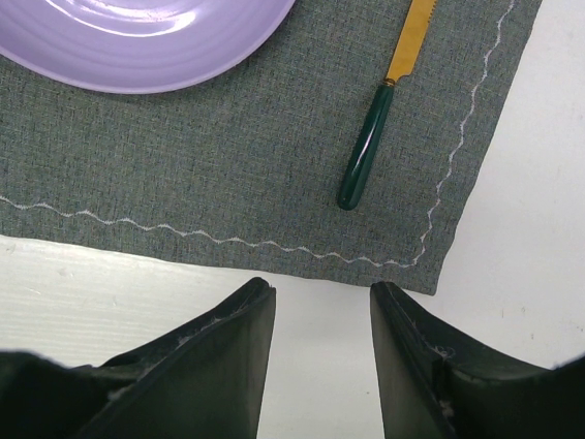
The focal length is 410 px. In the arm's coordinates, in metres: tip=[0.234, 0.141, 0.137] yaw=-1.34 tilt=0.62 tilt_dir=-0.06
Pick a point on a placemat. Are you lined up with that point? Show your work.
Placemat: at (219, 171)
Spot straight below the gripper: (285, 216)
Gap right in the picture ~ -0.040 m
Gap up in the picture ~ 0.029 m
Picture right, in the arm's axes = (cos(yaw), sin(yaw)) = (cos(-1.34), sin(-1.34)) = (0.229, -0.973)
Picture up, in the arm's axes = (-sin(yaw), cos(yaw)) = (0.973, 0.229)
Move = gap right * picture right + gap up * picture up = -0.040 * (0.229, -0.973) + 0.029 * (0.973, 0.229) = (0.019, 0.046) m
Goal = tip + move = (0.234, 0.141) + (0.019, 0.046) = (0.253, 0.187) m
Distance to move = sqrt(0.019**2 + 0.046**2) = 0.050 m
Lined up (within 0.02 m)? 0.050 >= 0.02, so no
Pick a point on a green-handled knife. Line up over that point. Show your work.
Green-handled knife: at (366, 148)
Spot straight below the gripper: (285, 216)
Gap right in the picture ~ 0.051 m
Gap up in the picture ~ 0.043 m
Picture right, in the arm's axes = (cos(yaw), sin(yaw)) = (cos(-1.34), sin(-1.34)) = (0.229, -0.973)
Picture up, in the arm's axes = (-sin(yaw), cos(yaw)) = (0.973, 0.229)
Move = gap right * picture right + gap up * picture up = 0.051 * (0.229, -0.973) + 0.043 * (0.973, 0.229) = (0.054, -0.040) m
Goal = tip + move = (0.234, 0.141) + (0.054, -0.040) = (0.288, 0.101) m
Distance to move = sqrt(0.054**2 + (-0.040)**2) = 0.067 m
Lined up before the move (within 0.02 m)? 0.067 >= 0.02, so no
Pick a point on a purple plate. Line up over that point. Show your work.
Purple plate: at (106, 42)
Spot straight below the gripper: (285, 216)
Gap right in the picture ~ -0.095 m
Gap up in the picture ~ 0.099 m
Picture right, in the arm's axes = (cos(yaw), sin(yaw)) = (cos(-1.34), sin(-1.34)) = (0.229, -0.973)
Picture up, in the arm's axes = (-sin(yaw), cos(yaw)) = (0.973, 0.229)
Move = gap right * picture right + gap up * picture up = -0.095 * (0.229, -0.973) + 0.099 * (0.973, 0.229) = (0.075, 0.115) m
Goal = tip + move = (0.234, 0.141) + (0.075, 0.115) = (0.309, 0.256) m
Distance to move = sqrt(0.075**2 + 0.115**2) = 0.137 m
Lined up before the move (within 0.02 m)? 0.137 >= 0.02, so no
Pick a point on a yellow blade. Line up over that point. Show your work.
Yellow blade: at (403, 63)
Spot straight below the gripper: (285, 216)
Gap right in the picture ~ 0.076 m
Gap up in the picture ~ 0.096 m
Picture right, in the arm's axes = (cos(yaw), sin(yaw)) = (cos(-1.34), sin(-1.34)) = (0.229, -0.973)
Picture up, in the arm's axes = (-sin(yaw), cos(yaw)) = (0.973, 0.229)
Move = gap right * picture right + gap up * picture up = 0.076 * (0.229, -0.973) + 0.096 * (0.973, 0.229) = (0.111, -0.052) m
Goal = tip + move = (0.234, 0.141) + (0.111, -0.052) = (0.345, 0.089) m
Distance to move = sqrt(0.111**2 + (-0.052)**2) = 0.123 m
Lined up before the move (within 0.02 m)? 0.123 >= 0.02, so no
